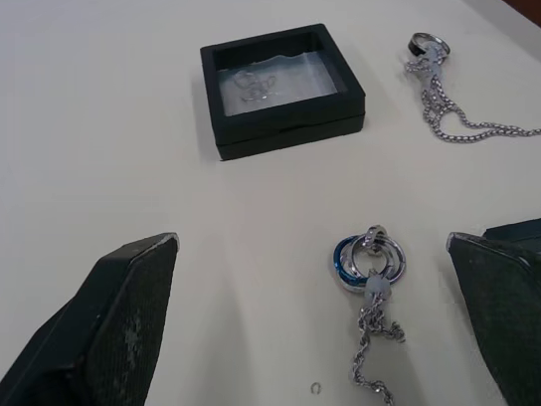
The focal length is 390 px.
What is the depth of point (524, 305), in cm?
7.1
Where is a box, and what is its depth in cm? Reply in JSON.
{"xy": [263, 128], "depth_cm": 17.3}
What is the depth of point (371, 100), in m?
0.199
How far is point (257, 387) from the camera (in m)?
0.118
